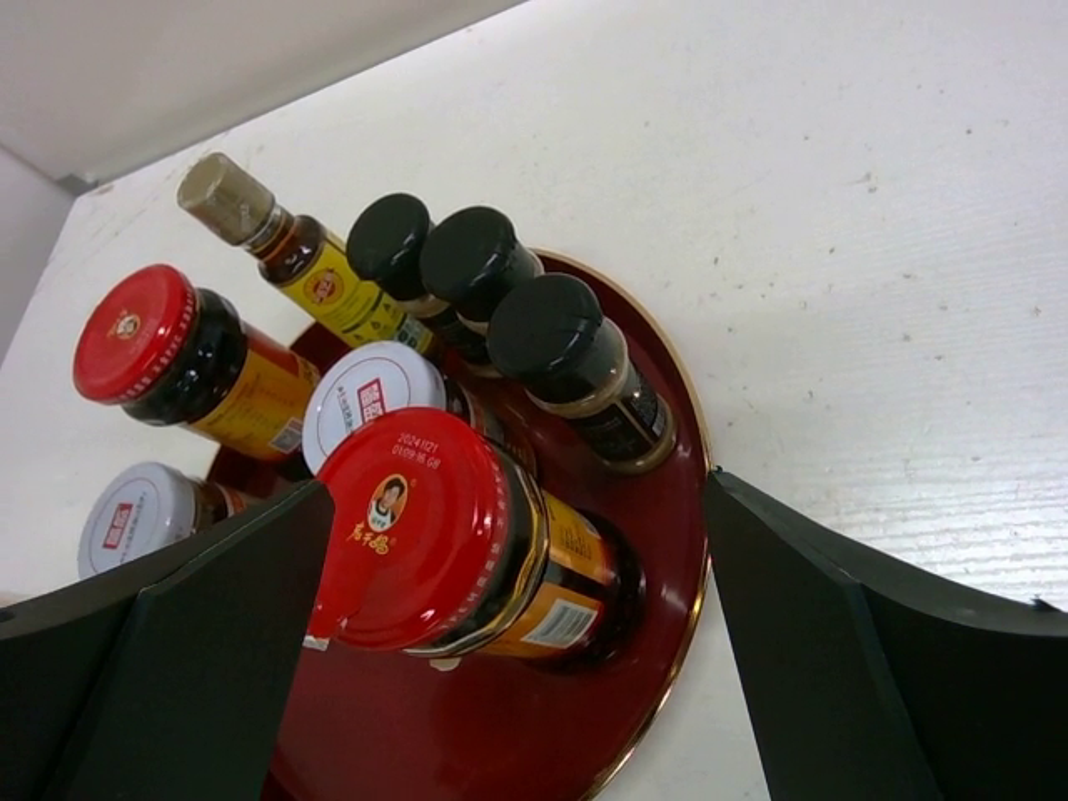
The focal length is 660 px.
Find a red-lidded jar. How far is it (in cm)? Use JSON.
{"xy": [454, 559], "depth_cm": 15.9}
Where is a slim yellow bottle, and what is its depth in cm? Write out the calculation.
Location: (302, 259)
Endpoints: (284, 293), (334, 235)
Apparent size = √((334 - 284)² + (293 - 235)²) = 77 px
Real size ≈ 3.5 cm
Distance from the camera = focal length × real size / apparent size = 660 × 3.5 / 77 = 30.0 cm
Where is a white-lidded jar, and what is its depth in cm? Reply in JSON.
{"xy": [384, 376], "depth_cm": 25.1}
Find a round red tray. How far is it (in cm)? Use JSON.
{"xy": [376, 725], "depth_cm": 30.3}
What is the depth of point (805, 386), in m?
0.280
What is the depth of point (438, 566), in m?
0.160
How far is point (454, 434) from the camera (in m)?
0.176
